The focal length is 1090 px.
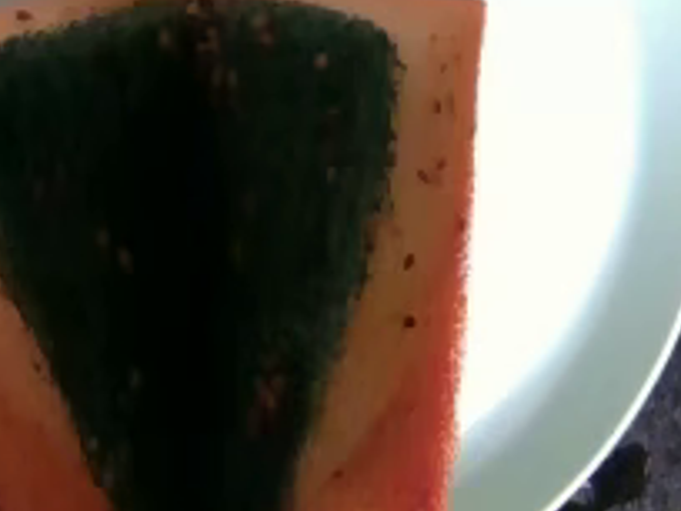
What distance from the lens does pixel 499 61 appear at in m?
0.215

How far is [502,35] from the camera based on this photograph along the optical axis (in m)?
0.215

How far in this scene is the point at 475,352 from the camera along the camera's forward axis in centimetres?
22.3

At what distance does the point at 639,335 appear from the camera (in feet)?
0.717

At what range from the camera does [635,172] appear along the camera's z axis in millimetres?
218

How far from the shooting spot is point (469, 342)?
222 millimetres

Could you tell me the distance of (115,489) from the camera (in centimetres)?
8.1

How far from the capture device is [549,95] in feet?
0.714

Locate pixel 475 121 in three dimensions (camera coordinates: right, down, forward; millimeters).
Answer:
(25, -26, 215)

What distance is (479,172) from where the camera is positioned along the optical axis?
8.58 inches
